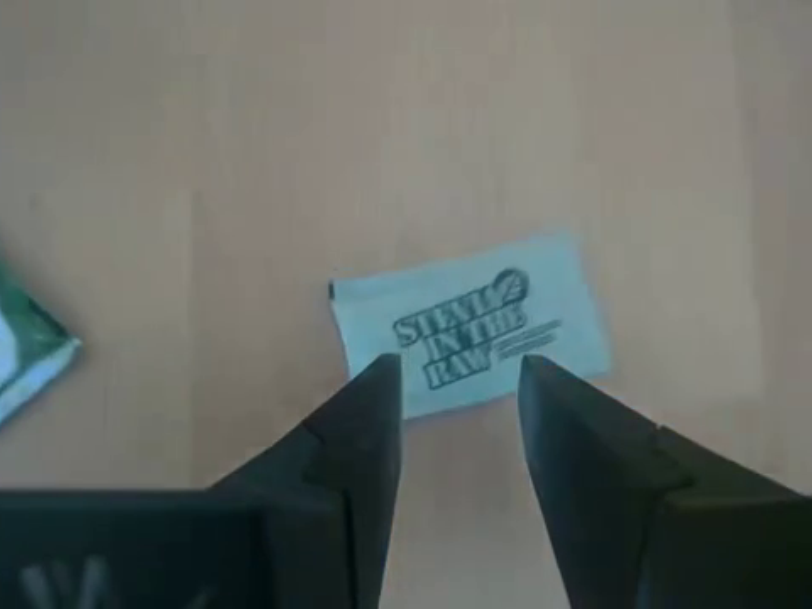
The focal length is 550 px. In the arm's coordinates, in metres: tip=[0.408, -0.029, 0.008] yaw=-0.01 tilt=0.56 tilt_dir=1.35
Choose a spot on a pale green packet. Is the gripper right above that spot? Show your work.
Pale green packet: pixel (471, 327)
Where the gripper would land: (449, 397)
Gap right in the picture ≈ 0.005 m
Gap up in the picture ≈ 0.016 m
Picture right, in the arm's axes = (cos(yaw), sin(yaw)) = (cos(-0.01), sin(-0.01)) = (1.000, -0.010)
Picture up, in the arm's axes = (-sin(yaw), cos(yaw)) = (0.010, 1.000)
Move = gap right * picture right + gap up * picture up = 0.005 * (1.000, -0.010) + 0.016 * (0.010, 1.000) = (0.005, 0.016) m
Target = tip + move = (0.408, -0.029) + (0.005, 0.016) = (0.413, -0.013) m
Distance to move = sqrt(0.005^2 + 0.016^2) = 0.017 m
Lined up (within 0.02 m)? 0.017 < 0.02, so yes
